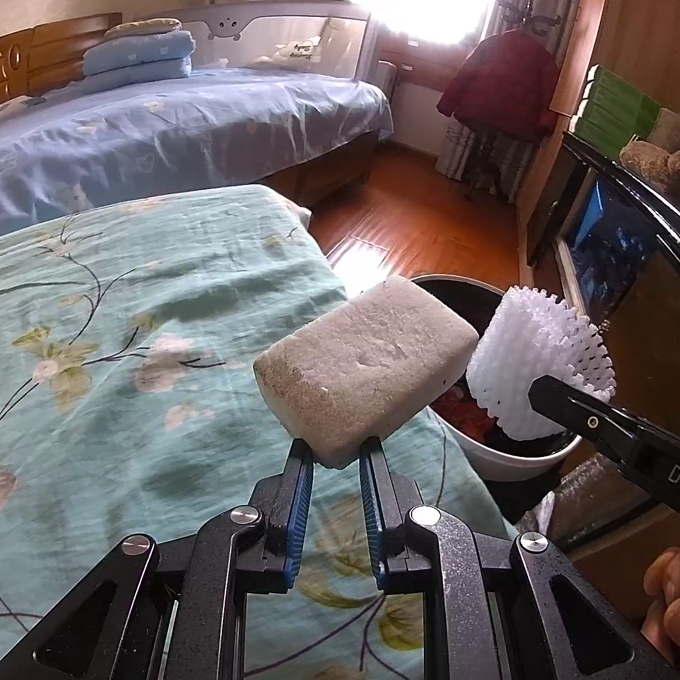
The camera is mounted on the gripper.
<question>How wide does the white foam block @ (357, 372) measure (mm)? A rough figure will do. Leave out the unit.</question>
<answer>50</answer>
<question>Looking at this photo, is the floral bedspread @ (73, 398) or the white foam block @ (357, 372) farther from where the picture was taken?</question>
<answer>floral bedspread</answer>
